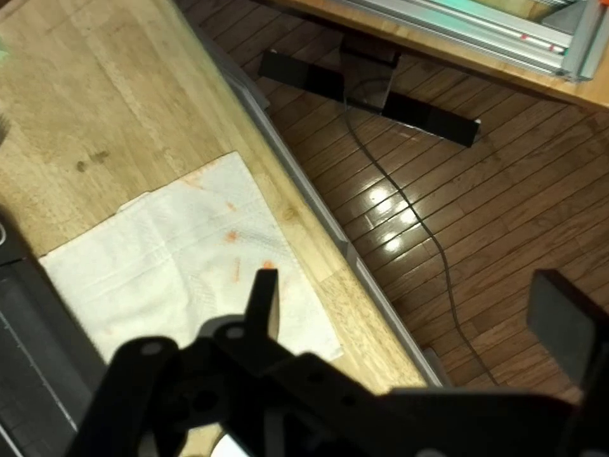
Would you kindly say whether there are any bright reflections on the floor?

Yes, there are bright spots of light reflected on the shiny wooden floor.

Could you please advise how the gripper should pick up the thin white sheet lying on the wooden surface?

Pinch an edge gently and lift.

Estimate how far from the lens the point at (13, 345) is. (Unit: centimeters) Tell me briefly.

Maybe 50.1 cm.

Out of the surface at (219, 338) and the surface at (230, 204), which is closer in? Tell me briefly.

It's the surface at (219, 338).

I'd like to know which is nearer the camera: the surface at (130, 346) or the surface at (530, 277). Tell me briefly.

The surface at (130, 346) is closest.

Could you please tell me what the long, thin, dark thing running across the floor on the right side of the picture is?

It appears to be a black cable.

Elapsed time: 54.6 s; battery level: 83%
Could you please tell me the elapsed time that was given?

The elapsed time given is 54.6 s.

